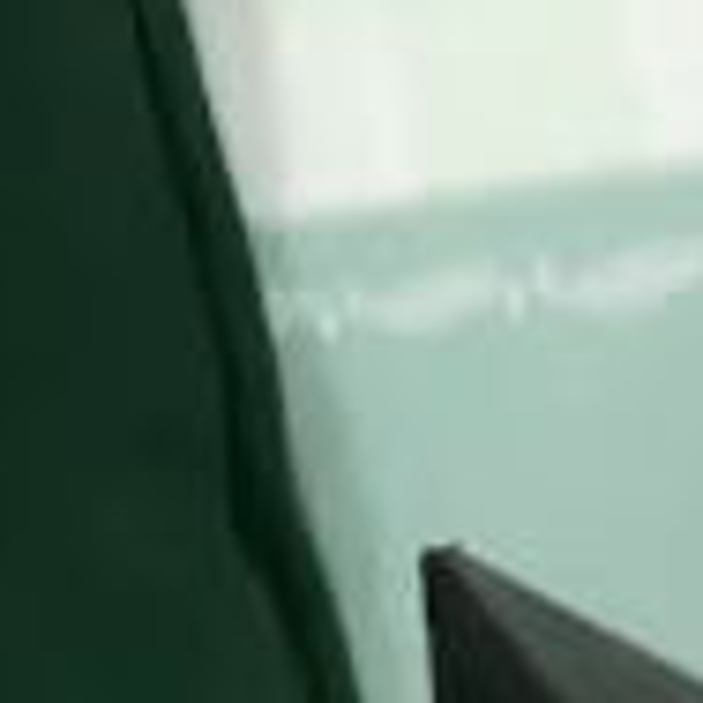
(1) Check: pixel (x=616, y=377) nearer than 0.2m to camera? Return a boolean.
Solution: false
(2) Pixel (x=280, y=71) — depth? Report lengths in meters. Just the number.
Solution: 0.327
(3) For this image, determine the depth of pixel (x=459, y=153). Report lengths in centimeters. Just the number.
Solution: 32.0
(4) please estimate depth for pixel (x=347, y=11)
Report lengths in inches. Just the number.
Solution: 12.6
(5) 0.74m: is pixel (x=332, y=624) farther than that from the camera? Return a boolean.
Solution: false
